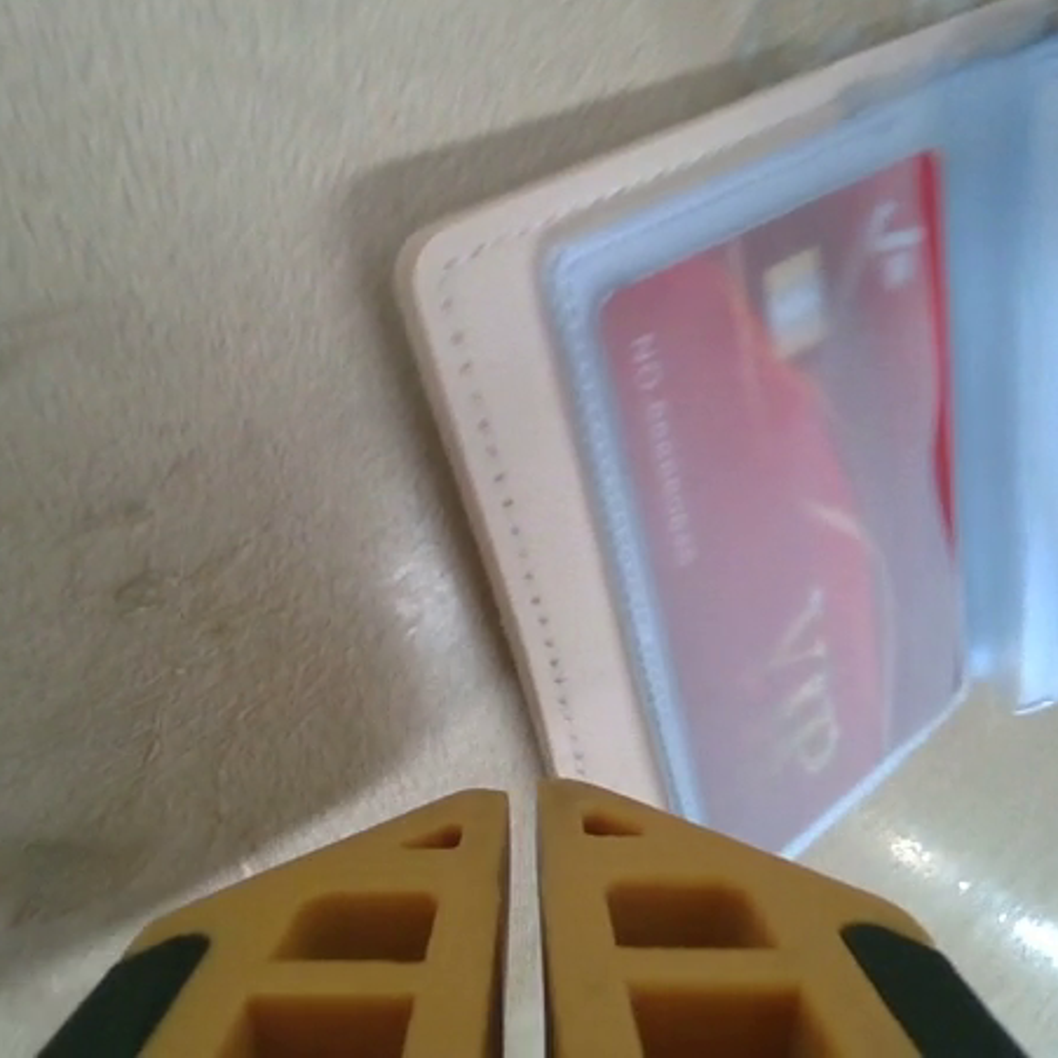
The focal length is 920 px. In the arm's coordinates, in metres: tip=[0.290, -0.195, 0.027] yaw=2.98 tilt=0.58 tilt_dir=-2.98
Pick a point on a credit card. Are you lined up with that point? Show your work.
Credit card: at (801, 498)
Spot straight below the gripper: (450, 754)
Gap right in the image ≈ 0.044 m
Gap up in the image ≈ 0.027 m
Image right, in the arm's axes = (cos(yaw), sin(yaw)) = (cos(2.98), sin(2.98)) = (-0.987, 0.161)
Image up, in the arm's axes = (-sin(yaw), cos(yaw)) = (-0.161, -0.987)
Move = gap right × image right + gap up × image up = 0.044 × (-0.987, 0.161) + 0.027 × (-0.161, -0.987) = (-0.048, -0.020) m
Goal = tip + move = (0.290, -0.195) + (-0.048, -0.020) = (0.242, -0.215) m
Length of the move = √((-0.048)² + (-0.020)²) = 0.052 m
Lined up (within 0.02 m)? 0.052 ≥ 0.02, so no
